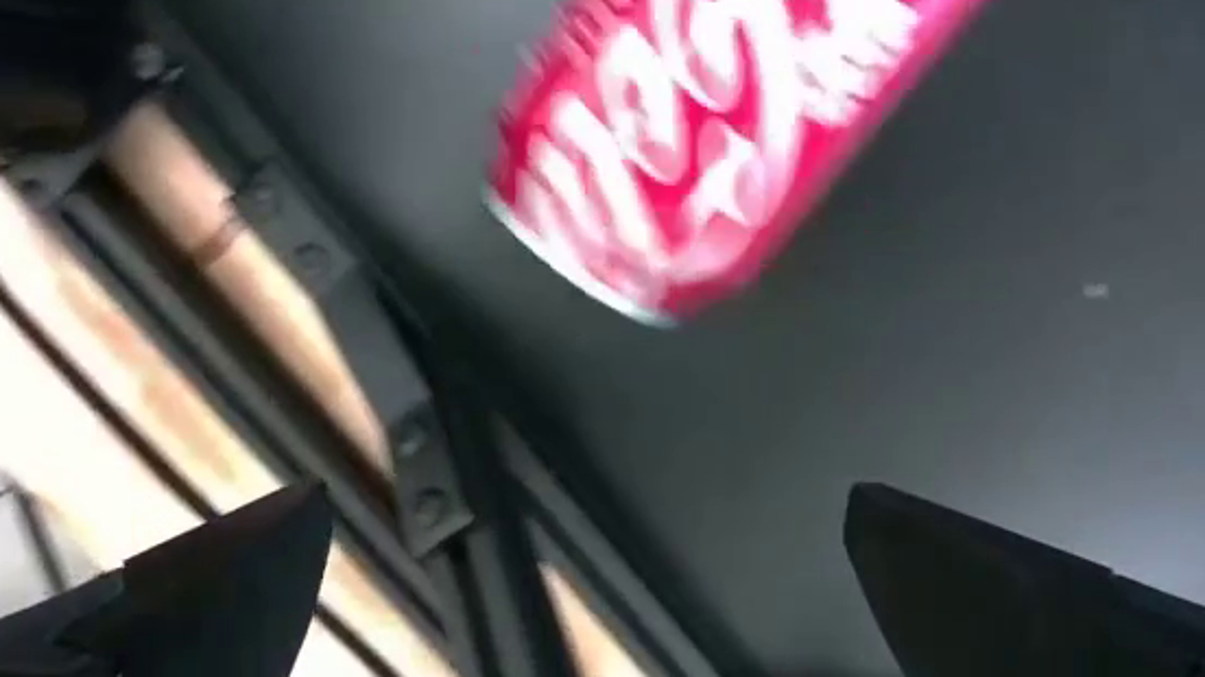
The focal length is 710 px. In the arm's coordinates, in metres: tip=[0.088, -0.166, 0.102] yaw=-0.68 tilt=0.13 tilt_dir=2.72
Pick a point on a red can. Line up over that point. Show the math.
Red can: pixel (701, 101)
Spot straight below the gripper: (602, 310)
Gap right in the picture ≈ 0.018 m
Gap up in the picture ≈ 0.059 m
Picture right, in the arm's axes = (cos(yaw), sin(yaw)) = (cos(-0.68), sin(-0.68)) = (0.778, -0.629)
Picture up, in the arm's axes = (-sin(yaw), cos(yaw)) = (0.629, 0.778)
Move = gap right · picture right + gap up · picture up = 0.018 · (0.778, -0.629) + 0.059 · (0.629, 0.778) = (0.051, 0.035) m
Target = tip + move = (0.088, -0.166) + (0.051, 0.035) = (0.139, -0.131) m
Length of the move = √(0.051² + 0.035²) = 0.062 m
Lined up already (within 0.02 m)? 0.062 ≥ 0.02, so no
